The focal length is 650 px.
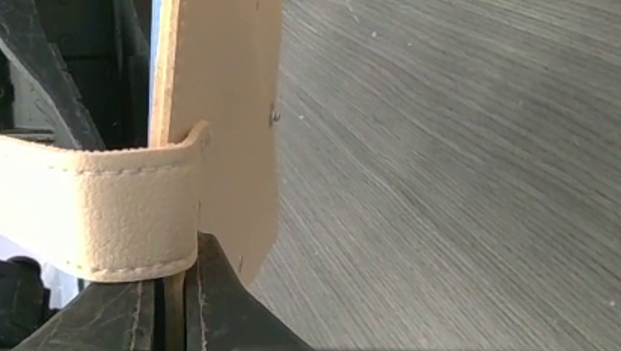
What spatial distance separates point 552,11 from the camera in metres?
0.310

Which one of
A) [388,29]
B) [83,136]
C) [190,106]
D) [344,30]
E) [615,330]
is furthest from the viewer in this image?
[344,30]

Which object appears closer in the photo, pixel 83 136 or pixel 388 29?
pixel 83 136

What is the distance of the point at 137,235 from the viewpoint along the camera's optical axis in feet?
0.324

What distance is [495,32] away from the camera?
0.331 meters

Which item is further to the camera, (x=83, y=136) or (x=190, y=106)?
(x=83, y=136)

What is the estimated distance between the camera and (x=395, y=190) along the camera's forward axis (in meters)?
0.349

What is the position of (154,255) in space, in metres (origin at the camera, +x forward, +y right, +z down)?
(0.101, -0.025, 0.013)

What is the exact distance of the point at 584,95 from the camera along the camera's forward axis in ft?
0.927

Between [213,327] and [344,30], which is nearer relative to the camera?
[213,327]

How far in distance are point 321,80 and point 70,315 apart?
1.191 ft

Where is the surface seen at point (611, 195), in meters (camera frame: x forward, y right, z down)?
(0.260, 0.107, 0.007)

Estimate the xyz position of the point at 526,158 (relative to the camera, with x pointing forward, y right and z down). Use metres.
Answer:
(0.293, 0.088, -0.007)

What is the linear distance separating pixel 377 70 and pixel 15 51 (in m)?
0.242

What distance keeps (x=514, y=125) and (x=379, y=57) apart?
0.380 feet

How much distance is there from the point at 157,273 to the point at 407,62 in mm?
293

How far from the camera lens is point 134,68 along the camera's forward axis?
22.5 cm

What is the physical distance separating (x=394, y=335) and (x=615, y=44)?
0.502 ft

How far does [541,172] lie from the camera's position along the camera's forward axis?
0.938ft

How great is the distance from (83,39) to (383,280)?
187 mm

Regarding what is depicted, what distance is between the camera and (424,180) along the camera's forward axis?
0.334 m

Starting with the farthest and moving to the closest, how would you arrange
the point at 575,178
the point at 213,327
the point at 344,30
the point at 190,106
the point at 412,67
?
the point at 344,30 → the point at 412,67 → the point at 575,178 → the point at 190,106 → the point at 213,327

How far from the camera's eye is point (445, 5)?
1.203 ft
